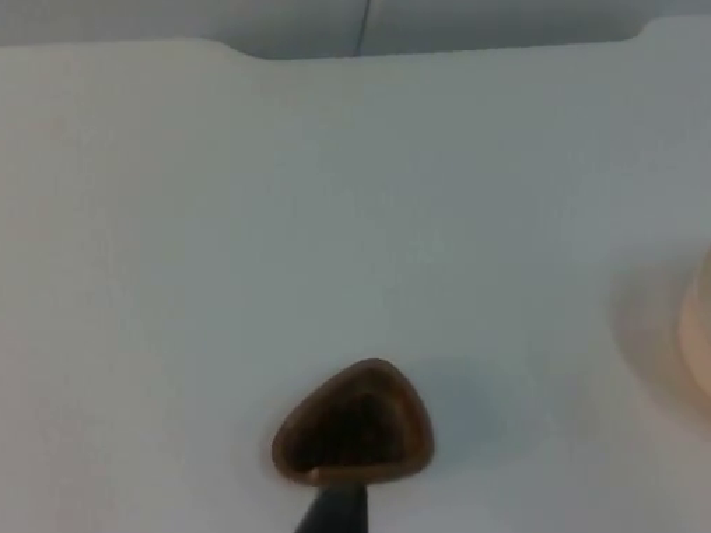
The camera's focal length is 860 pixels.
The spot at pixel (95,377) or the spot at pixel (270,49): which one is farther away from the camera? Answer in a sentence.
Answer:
Of the spot at pixel (95,377) and the spot at pixel (270,49), the more distant from the viewpoint is the spot at pixel (270,49).
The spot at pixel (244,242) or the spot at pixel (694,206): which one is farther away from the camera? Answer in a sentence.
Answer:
Of the spot at pixel (244,242) and the spot at pixel (694,206), the more distant from the viewpoint is the spot at pixel (694,206).
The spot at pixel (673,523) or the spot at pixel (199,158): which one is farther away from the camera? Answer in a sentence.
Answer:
Of the spot at pixel (673,523) and the spot at pixel (199,158), the more distant from the viewpoint is the spot at pixel (199,158).
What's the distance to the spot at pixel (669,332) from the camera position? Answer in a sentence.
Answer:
The camera is separated from the spot at pixel (669,332) by 60.1 centimetres.
